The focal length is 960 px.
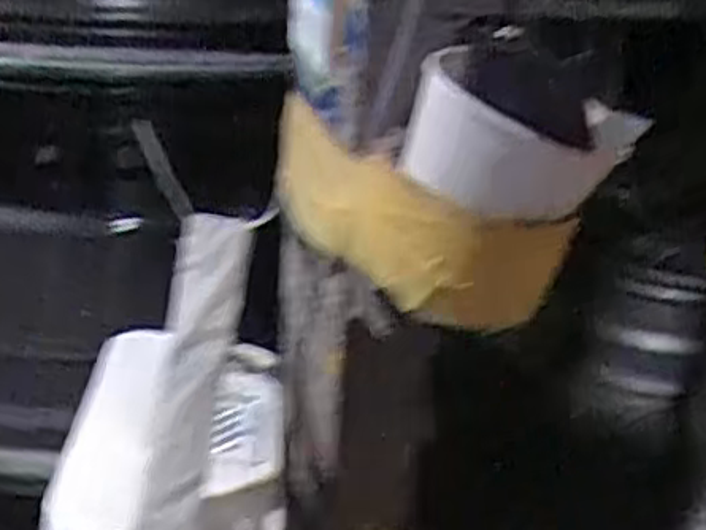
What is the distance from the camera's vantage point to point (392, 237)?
374 millimetres

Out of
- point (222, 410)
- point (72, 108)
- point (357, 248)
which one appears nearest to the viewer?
point (357, 248)

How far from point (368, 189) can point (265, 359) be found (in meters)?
0.215

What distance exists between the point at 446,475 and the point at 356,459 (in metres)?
0.664

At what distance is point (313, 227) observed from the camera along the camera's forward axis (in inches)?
16.14

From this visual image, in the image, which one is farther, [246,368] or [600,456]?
[600,456]

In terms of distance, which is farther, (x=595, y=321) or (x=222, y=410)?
(x=595, y=321)

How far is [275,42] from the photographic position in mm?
600

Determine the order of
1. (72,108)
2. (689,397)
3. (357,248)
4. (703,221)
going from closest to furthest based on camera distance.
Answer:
(357,248)
(72,108)
(703,221)
(689,397)

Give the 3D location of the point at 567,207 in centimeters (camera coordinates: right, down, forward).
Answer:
(8.1, -2.2, 36.4)

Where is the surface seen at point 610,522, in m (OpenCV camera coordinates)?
(0.333, 0.334, 1.249)

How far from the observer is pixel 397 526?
1.632 feet

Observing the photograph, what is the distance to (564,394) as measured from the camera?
3.528 feet

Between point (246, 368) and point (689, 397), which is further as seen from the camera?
point (689, 397)

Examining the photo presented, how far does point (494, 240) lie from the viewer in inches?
14.06

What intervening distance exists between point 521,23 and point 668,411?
2.824 feet

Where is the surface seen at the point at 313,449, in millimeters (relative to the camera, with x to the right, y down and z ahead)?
(-19, 90, 472)

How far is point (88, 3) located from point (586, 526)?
3.145ft

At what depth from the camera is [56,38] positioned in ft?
1.766

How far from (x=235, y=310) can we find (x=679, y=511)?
996 millimetres

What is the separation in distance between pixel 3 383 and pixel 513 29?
0.437 meters

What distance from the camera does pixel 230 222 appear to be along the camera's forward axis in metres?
0.451

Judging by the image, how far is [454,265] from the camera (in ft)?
1.201
